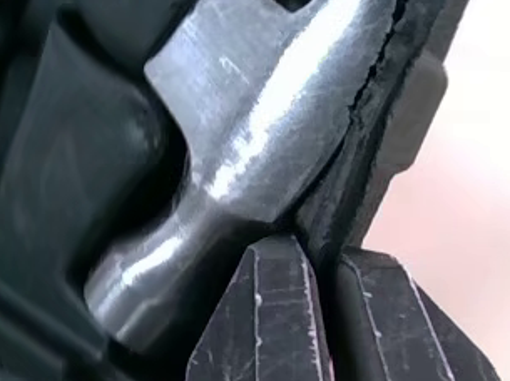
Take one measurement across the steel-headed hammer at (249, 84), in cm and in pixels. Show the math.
Actual size ≈ 2.6 cm
Edges: (176, 31), (336, 146)
Size in pixels = √((336 − 176)² + (146 − 31)²) = 197 px
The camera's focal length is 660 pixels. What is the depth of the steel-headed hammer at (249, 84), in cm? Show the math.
Distance from the camera = focal length × actual size ÷ size in pixels = 660 × 2.6 ÷ 197 = 8.7 cm
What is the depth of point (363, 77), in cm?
8.2
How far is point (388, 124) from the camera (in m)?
0.083
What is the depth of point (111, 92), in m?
0.092
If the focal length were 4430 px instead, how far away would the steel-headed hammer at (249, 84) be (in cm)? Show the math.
Distance from the camera = focal length × actual size ÷ size in pixels = 4430 × 2.6 ÷ 197 = 58.5 cm
